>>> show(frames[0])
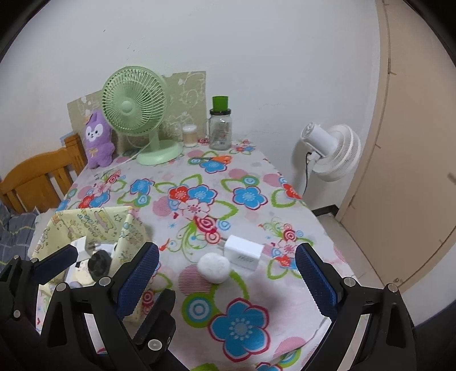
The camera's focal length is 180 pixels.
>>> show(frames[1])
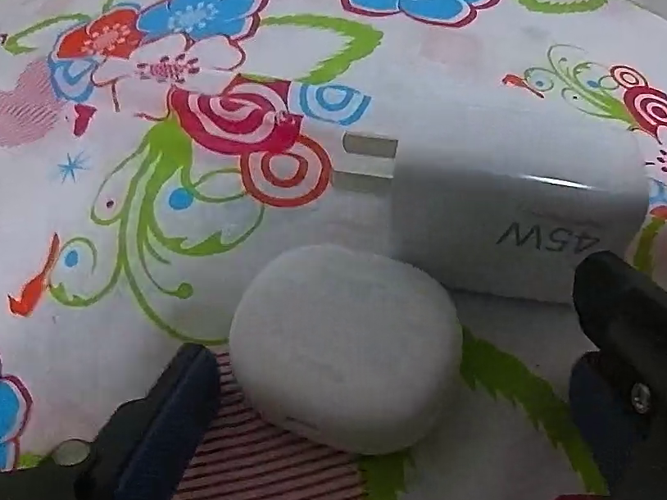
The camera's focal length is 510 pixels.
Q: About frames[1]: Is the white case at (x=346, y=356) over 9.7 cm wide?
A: No
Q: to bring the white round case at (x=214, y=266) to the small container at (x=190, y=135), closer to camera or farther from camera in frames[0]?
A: farther
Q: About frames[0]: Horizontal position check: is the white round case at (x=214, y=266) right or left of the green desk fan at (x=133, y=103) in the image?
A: right
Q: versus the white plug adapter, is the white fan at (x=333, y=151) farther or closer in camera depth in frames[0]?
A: farther
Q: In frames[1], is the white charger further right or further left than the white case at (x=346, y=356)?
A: right
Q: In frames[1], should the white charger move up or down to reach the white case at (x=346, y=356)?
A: down
